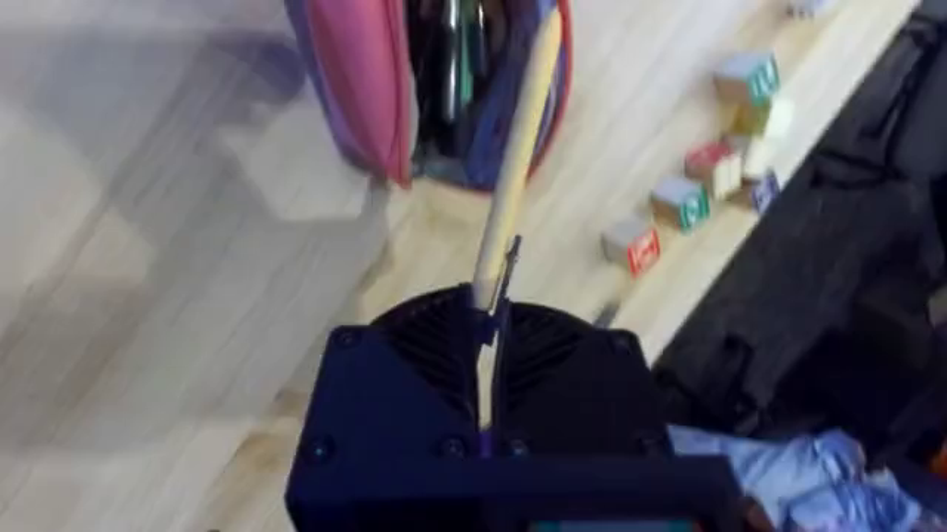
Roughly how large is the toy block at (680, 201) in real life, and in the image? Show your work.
True span ≈ 4.6 cm
Endpoints: (656, 188), (707, 216)
Apparent span = √((707 − 656)² + (216 − 188)²) = 58 px
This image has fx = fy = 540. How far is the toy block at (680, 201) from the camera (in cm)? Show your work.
Distance from the camera = focal length × true span ÷ apparent span = 540 × 4.6 ÷ 58 = 42.8 cm
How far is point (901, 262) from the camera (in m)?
2.98
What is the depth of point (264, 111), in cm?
27.6
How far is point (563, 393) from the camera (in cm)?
13.2
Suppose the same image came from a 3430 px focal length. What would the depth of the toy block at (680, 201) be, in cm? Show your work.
Distance from the camera = focal length × true span ÷ apparent span = 3430 × 4.6 ÷ 58 = 272.0 cm
